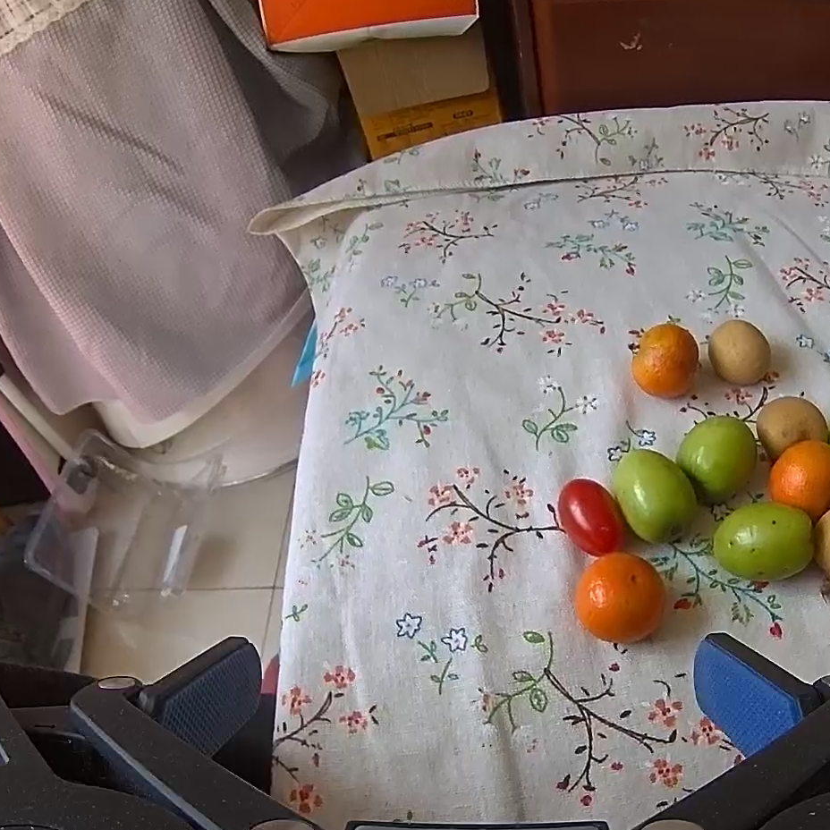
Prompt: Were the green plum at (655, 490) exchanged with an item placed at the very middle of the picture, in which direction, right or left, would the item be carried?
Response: right

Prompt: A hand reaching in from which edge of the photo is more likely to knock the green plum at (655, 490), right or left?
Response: right

